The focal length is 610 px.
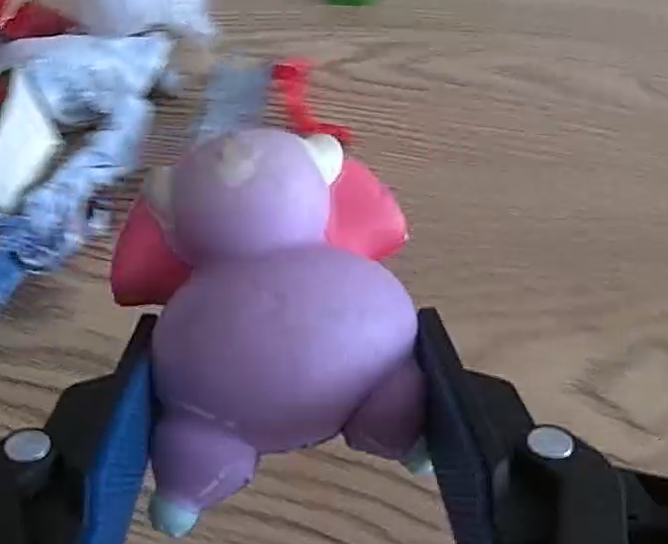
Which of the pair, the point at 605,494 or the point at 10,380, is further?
the point at 10,380

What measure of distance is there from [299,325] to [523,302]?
148mm

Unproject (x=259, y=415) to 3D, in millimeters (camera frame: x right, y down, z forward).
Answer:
(-13, 26, 108)

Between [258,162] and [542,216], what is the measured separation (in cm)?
17.1

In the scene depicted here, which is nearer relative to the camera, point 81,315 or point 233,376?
point 233,376

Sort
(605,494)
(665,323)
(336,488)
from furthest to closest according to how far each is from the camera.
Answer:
(665,323) → (336,488) → (605,494)

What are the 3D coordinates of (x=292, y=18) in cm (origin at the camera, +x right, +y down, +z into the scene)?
(-2.5, -15.7, 35.6)

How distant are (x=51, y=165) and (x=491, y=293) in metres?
0.200

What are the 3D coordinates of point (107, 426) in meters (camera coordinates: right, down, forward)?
(-0.035, 0.025, 0.089)

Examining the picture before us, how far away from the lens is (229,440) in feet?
0.357

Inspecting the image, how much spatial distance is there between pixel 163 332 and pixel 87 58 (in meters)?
0.231

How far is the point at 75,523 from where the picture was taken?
2.88 inches

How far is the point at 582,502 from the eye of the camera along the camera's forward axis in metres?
0.072

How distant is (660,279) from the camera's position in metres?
0.233

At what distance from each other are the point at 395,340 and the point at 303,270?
0.022m

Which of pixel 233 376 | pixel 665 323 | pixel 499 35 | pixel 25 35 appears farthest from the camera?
pixel 499 35

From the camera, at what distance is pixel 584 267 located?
239mm

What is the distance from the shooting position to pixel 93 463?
8.1cm

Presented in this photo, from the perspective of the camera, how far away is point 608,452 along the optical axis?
0.195 meters

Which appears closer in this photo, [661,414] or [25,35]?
[661,414]

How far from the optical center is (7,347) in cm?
23.2

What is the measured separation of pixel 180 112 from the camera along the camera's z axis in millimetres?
311

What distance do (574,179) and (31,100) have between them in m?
0.251
